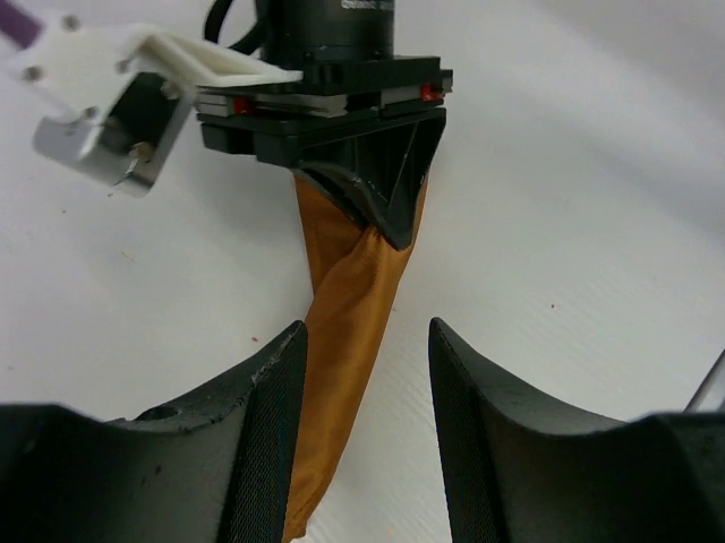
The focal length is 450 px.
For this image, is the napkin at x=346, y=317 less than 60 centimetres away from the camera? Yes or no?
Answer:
yes
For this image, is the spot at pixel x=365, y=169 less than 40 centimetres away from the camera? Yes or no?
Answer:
yes
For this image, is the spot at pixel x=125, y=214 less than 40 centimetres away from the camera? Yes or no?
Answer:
yes
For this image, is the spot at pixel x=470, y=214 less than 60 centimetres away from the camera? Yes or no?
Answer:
yes
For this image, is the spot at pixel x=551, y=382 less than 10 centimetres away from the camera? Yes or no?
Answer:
no
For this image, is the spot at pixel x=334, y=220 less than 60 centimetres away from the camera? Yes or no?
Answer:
yes
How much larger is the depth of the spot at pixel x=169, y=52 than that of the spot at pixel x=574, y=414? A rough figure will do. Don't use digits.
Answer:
five centimetres
